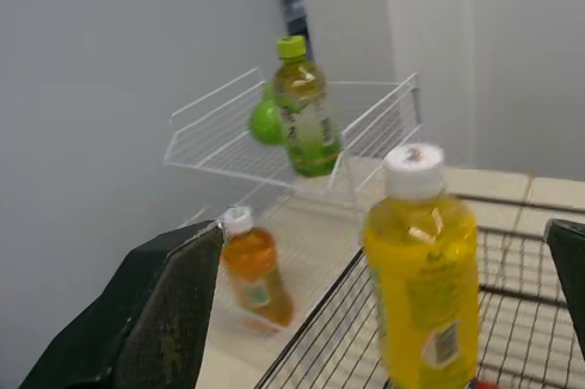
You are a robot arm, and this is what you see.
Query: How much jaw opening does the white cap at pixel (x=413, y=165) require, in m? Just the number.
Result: 0.029
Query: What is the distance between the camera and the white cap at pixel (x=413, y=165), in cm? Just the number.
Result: 23.0
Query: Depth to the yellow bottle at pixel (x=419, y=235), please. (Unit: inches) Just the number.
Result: 9.3
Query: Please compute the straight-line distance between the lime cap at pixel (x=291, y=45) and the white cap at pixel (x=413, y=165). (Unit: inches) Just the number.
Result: 11.8
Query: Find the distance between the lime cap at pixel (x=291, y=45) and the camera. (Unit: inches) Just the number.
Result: 18.9
